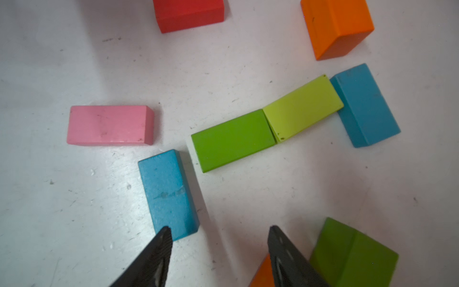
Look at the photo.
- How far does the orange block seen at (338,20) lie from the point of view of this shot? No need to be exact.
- 12 centimeters
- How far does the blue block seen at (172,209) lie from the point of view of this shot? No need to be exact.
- 12 centimeters
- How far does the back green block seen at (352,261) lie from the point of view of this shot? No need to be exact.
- 10 centimeters
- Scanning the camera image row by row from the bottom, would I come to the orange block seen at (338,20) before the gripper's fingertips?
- no
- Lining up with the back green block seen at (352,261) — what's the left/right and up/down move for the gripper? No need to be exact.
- right 8 centimeters, then down 2 centimeters
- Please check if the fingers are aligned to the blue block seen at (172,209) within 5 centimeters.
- yes
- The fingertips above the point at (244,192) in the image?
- no
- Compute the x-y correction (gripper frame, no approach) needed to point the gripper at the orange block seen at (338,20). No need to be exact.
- right 9 centimeters, then up 11 centimeters
